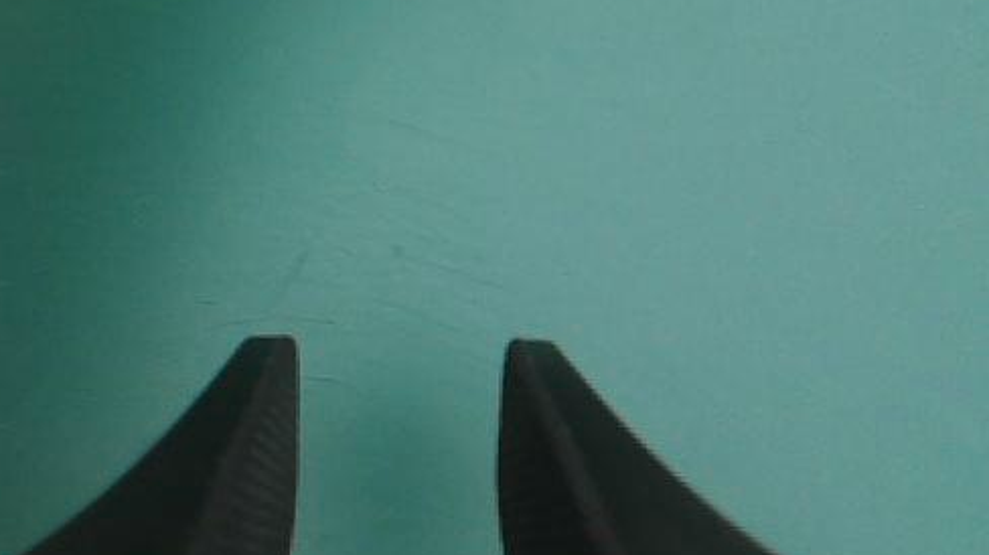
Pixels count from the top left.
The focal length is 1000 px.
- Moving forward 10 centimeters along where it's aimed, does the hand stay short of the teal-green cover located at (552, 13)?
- yes
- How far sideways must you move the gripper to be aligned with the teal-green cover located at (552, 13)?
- right: 6.4 centimeters
